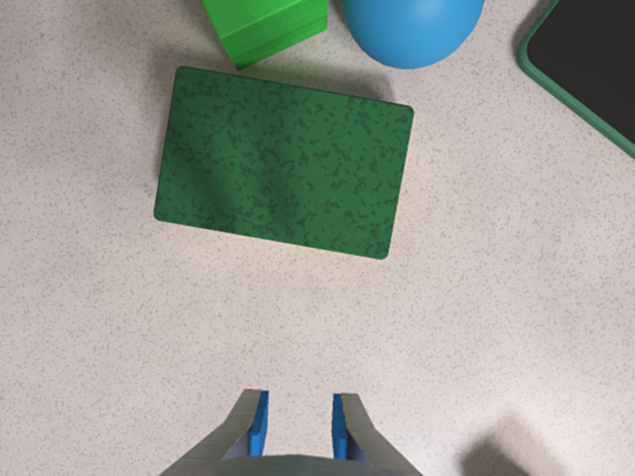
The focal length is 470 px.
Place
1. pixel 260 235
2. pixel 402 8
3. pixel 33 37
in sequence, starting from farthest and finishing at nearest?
pixel 33 37 > pixel 260 235 > pixel 402 8

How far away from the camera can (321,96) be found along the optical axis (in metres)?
0.194

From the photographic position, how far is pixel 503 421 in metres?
0.227

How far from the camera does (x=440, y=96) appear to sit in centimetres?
21.9

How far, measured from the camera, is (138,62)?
0.719 feet

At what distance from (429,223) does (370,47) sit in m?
0.084

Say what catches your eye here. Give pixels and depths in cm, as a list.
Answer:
- sponge (283, 163): 19.6 cm

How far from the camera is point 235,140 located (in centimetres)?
19.5

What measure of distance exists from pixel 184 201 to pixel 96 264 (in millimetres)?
63

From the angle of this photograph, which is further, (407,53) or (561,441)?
(561,441)

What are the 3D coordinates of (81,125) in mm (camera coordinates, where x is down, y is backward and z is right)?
(-53, -221, -110)

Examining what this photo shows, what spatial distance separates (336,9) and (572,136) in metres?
0.125

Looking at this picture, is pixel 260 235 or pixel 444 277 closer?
pixel 260 235

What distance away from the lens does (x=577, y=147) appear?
22.0 centimetres

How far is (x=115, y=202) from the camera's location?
22.2 cm

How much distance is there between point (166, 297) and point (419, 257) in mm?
122

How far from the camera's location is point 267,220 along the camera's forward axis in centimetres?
19.7

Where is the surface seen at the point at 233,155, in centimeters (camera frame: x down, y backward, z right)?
(-3.4, -19.5, -3.5)
